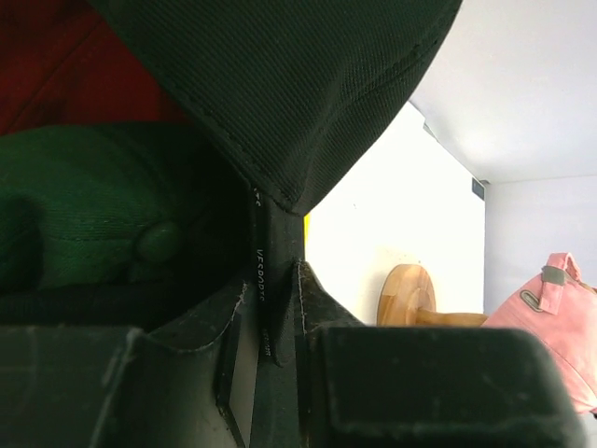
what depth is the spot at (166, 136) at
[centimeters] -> Looks like 11.7 centimeters.
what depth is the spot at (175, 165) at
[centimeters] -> Looks like 11.5 centimeters.
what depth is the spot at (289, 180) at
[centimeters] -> Looks like 10.5 centimeters.
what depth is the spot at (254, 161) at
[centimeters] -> Looks like 9.4 centimeters.
